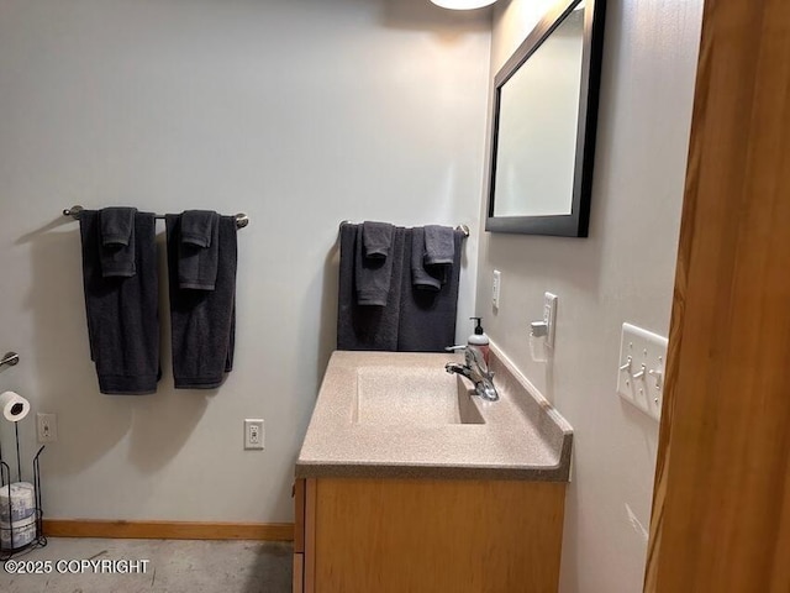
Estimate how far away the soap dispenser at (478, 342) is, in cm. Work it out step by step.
Endpoints: (481, 318), (485, 366)
Real size ≈ 15.0 cm
Size in the image = √((485 - 481)² + (366 - 318)²) = 48 px
Focal length ≈ 500 px
Depth = focal length · real size / size in the image = 500 · 15.0 / 48 = 156.2 cm
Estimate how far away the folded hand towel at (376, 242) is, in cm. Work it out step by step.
Endpoints: (376, 222), (376, 259)
Real size ≈ 13.3 cm
Size in the image = 259 - 222 = 37 px
Depth = focal length · real size / size in the image = 500 · 13.3 / 37 = 179.7 cm
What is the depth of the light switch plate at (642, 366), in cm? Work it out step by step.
Endpoints: (623, 323), (658, 420)
Real size ≈ 14.8 cm
Size in the image = √((658 - 623)² + (420 - 323)²) = 103 px
Depth = focal length · real size / size in the image = 500 · 14.8 / 103 = 71.8 cm
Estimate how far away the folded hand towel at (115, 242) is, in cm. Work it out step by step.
Endpoints: (117, 207), (117, 277)
Real size ≈ 24.4 cm
Size in the image = 277 - 207 = 70 px
Depth = focal length · real size / size in the image = 500 · 24.4 / 70 = 174.3 cm
